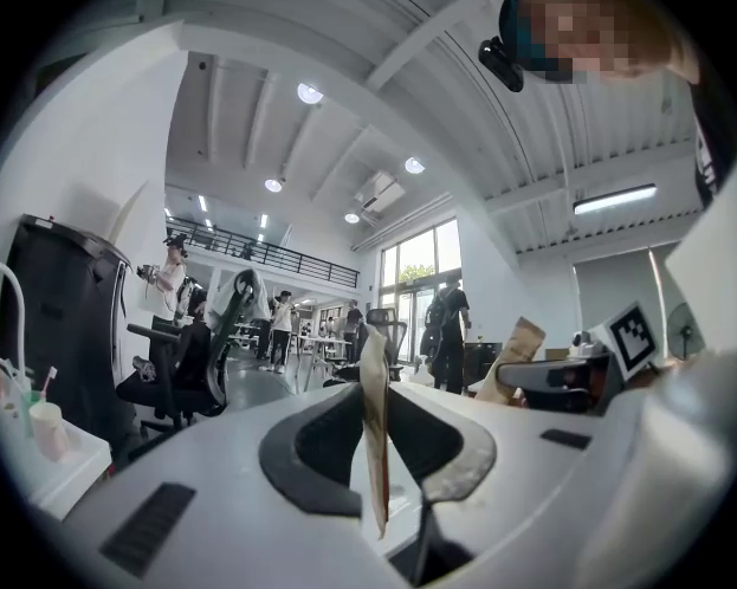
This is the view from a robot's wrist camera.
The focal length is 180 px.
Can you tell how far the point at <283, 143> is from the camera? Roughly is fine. 411 cm
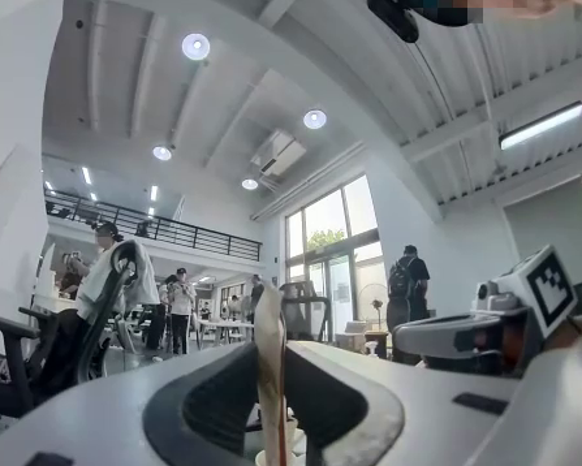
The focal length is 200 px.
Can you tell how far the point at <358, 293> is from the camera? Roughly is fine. 442 cm
